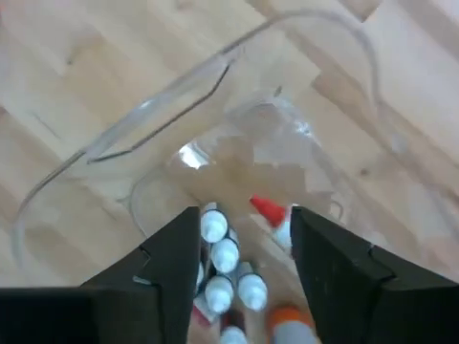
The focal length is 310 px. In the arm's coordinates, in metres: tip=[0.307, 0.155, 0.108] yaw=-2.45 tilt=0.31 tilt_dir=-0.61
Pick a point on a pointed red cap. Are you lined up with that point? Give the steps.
Pointed red cap: pixel (272, 210)
Spot straight below the gripper: (250, 184)
Gap right in the image ≈ 0.015 m
Gap up in the image ≈ -0.014 m
Image right, in the arm's axes = (cos(yaw), sin(yaw)) = (cos(-2.45), sin(-2.45)) = (-0.770, -0.638)
Image up, in the arm's axes = (-sin(yaw), cos(yaw)) = (0.638, -0.770)
Move = gap right × image right + gap up × image up = 0.015 × (-0.770, -0.638) + (-0.014) × (0.638, -0.770) = (-0.020, 0.001) m
Target = tip + move = (0.307, 0.155) + (-0.020, 0.001) = (0.287, 0.156) m
Distance to move = √((-0.020)² + 0.001²) = 0.02002 m
Lined up (within 0.02 m)? 0.02002 ≥ 0.02, so no
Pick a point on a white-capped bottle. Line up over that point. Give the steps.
White-capped bottle: pixel (252, 290)
Spot straight below the gripper: (250, 184)
Gap right in the image ≈ 0.002 m
Gap up in the image ≈ -0.060 m
Image right, in the arm's axes = (cos(yaw), sin(yaw)) = (cos(-2.45), sin(-2.45)) = (-0.770, -0.638)
Image up, in the arm's axes = (-sin(yaw), cos(yaw)) = (0.638, -0.770)
Move = gap right × image right + gap up × image up = 0.002 × (-0.770, -0.638) + (-0.060) × (0.638, -0.770) = (-0.040, 0.045) m
Target = tip + move = (0.307, 0.155) + (-0.040, 0.045) = (0.267, 0.200) m
Distance to move = √((-0.040)² + 0.045²) = 0.060 m
Lined up to begin with (within 0.02 m)? 0.060 ≥ 0.02, so no
